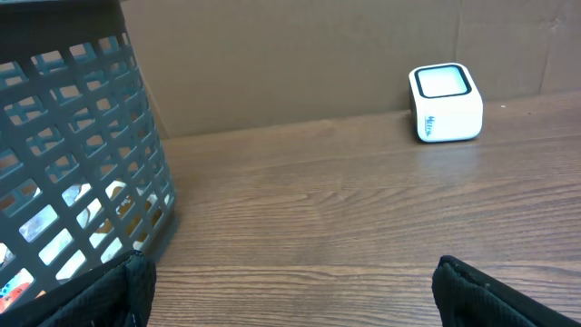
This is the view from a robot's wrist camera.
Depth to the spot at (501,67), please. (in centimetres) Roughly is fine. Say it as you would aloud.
Fifty-two centimetres
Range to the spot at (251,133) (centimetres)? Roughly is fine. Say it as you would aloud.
Sixty-three centimetres
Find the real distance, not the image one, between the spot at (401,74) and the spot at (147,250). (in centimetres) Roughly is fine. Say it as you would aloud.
Fifty-one centimetres
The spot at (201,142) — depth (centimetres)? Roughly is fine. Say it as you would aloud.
Sixty-five centimetres
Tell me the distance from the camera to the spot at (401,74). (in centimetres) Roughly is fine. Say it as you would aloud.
Fifty-six centimetres
